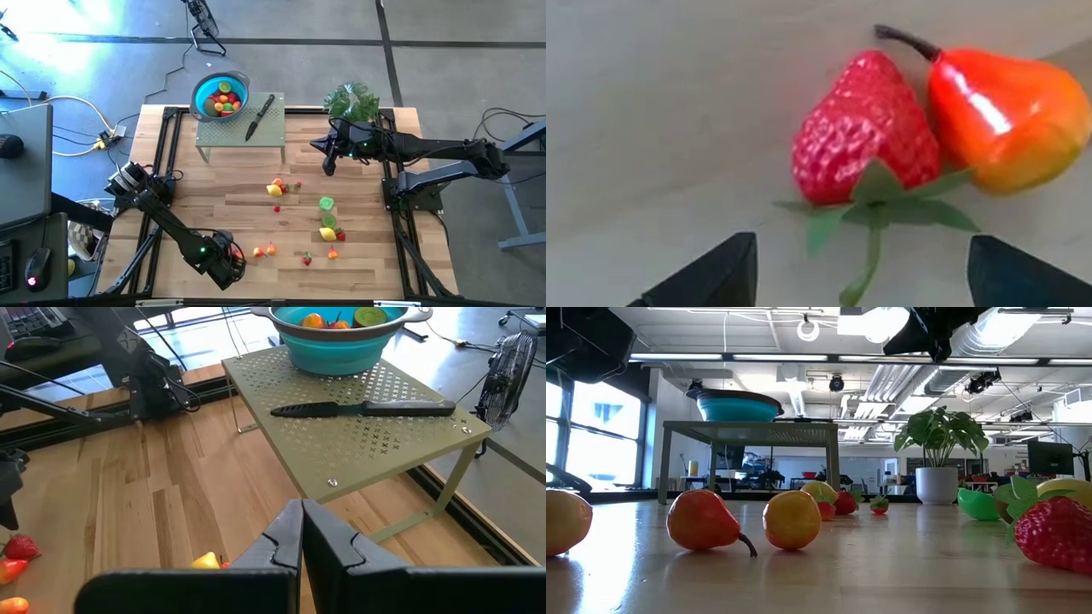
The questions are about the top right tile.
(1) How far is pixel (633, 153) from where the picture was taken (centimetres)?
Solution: 11.7 centimetres
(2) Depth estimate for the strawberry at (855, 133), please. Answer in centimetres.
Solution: 9.8 centimetres
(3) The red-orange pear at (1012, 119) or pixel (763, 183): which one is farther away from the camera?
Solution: pixel (763, 183)
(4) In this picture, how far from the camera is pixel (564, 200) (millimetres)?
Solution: 117 millimetres
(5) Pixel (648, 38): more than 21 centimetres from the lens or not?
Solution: no
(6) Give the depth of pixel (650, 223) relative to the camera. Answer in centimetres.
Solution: 12.2 centimetres
